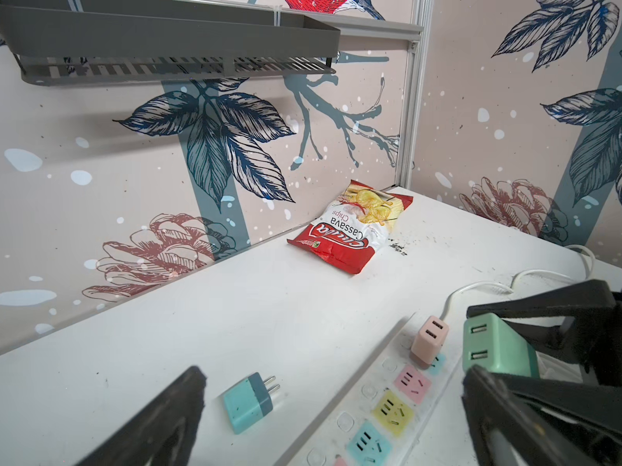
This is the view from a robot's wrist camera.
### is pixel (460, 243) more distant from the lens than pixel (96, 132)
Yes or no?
Yes.

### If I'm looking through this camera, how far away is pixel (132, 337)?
17.1 inches.

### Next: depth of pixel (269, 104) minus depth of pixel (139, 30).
11.1 inches.

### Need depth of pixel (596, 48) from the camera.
17.0 inches.

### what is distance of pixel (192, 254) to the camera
23.2 inches.

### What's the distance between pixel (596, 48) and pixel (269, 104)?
25.0 inches.

